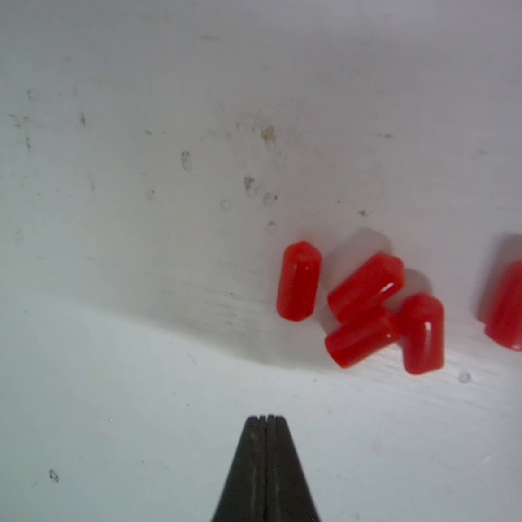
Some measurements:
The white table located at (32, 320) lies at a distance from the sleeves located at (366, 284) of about 13.7 centimetres.
